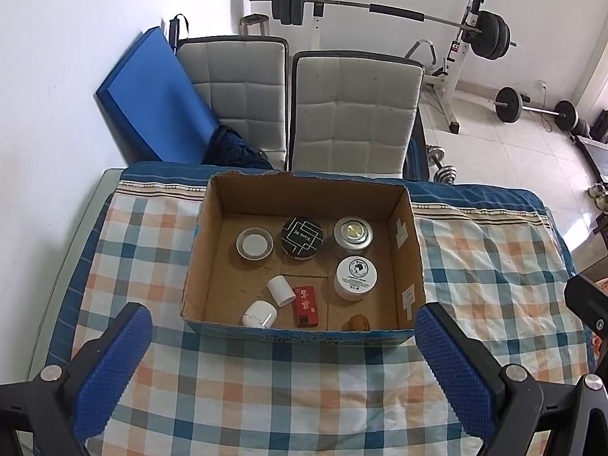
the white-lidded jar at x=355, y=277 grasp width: 8 centimetres
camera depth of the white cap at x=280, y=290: 50 centimetres
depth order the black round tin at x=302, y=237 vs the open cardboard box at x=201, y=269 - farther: The black round tin
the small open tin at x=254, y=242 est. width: 6 centimetres
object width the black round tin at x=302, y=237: 7 centimetres
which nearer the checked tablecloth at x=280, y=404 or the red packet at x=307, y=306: The checked tablecloth
